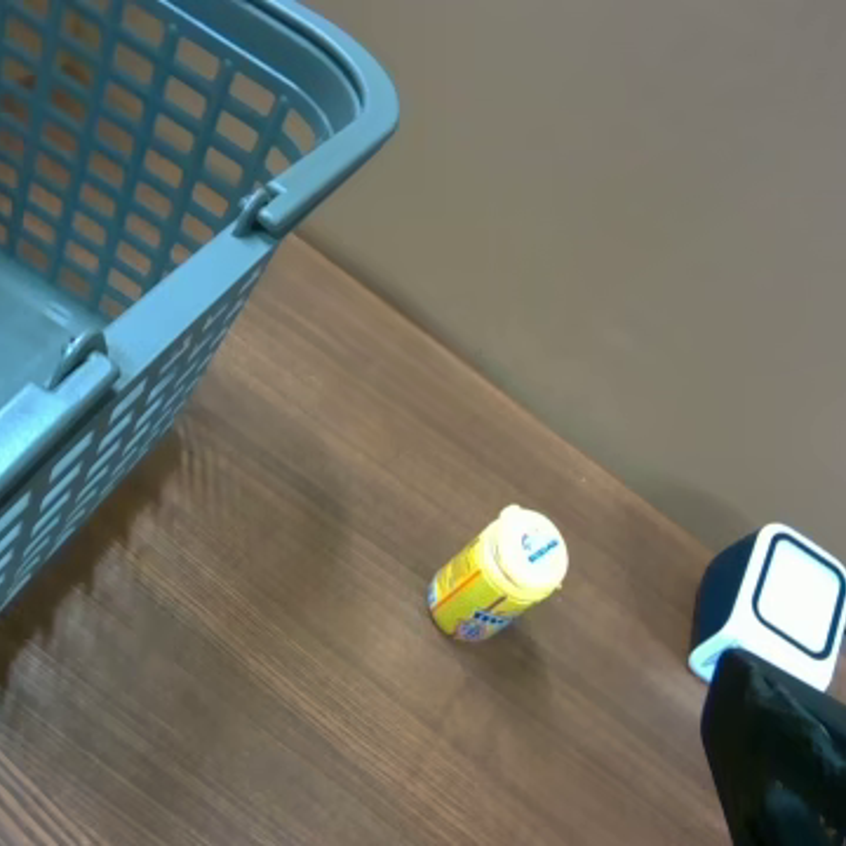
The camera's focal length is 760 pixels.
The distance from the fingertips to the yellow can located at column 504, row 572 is 39.2 cm.
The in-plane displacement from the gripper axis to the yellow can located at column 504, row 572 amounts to 10.9 cm right and 21.5 cm down.
